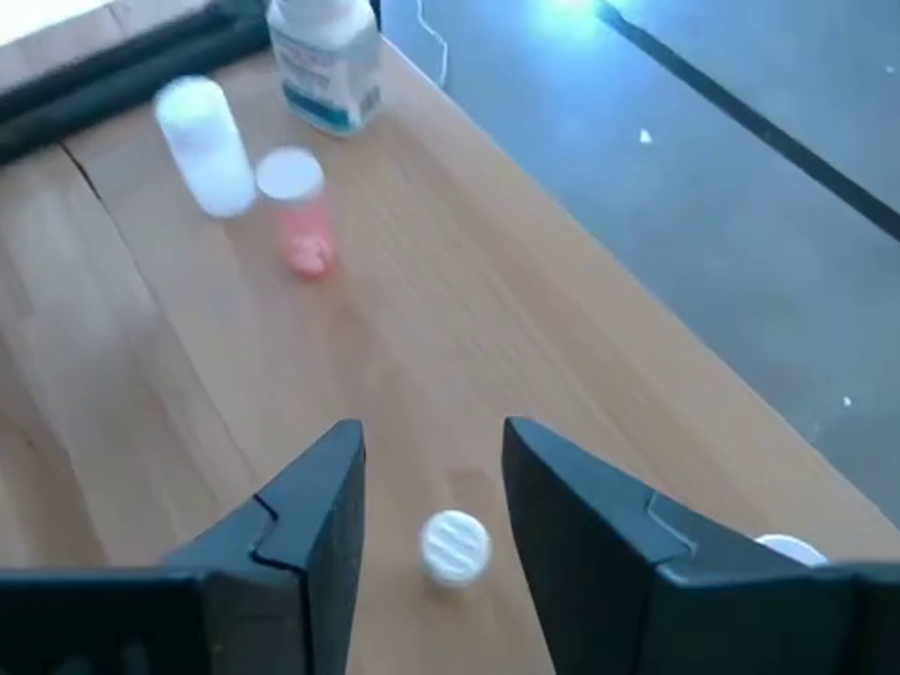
If the items were listed from top to bottom as they appear in the image, would the white cap at (454, 537) come after the white bottle at (195, 120)?
Answer: yes
Would cropping away the left half of this picture keep the white bottle at (195, 120) in view?
Answer: no
If the white cap at (454, 537) is dragged toward the white bottle at (195, 120), which side of the white cap at (454, 537) leads, left or right?
Answer: left
